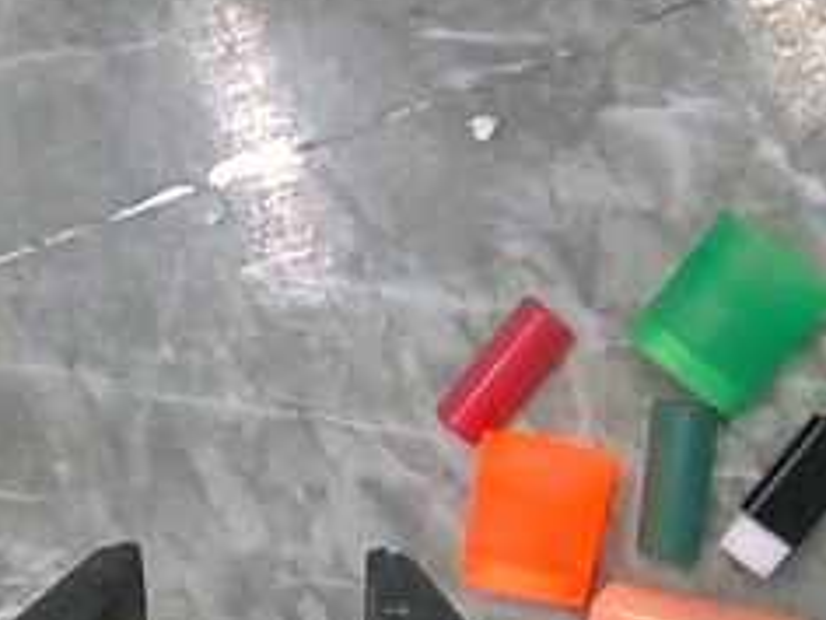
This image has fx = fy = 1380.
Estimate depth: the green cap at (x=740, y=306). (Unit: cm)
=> Close to 26 cm.
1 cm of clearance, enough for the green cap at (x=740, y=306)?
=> No
